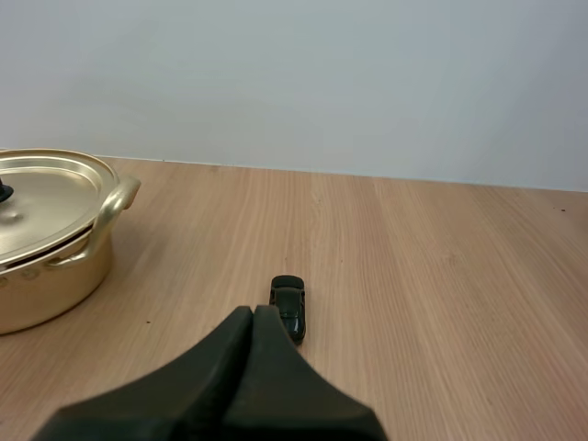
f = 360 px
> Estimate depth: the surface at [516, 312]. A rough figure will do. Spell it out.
three hundred millimetres
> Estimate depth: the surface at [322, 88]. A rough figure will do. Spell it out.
four hundred twenty-five millimetres
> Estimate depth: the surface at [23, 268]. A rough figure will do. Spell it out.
two hundred fourteen millimetres
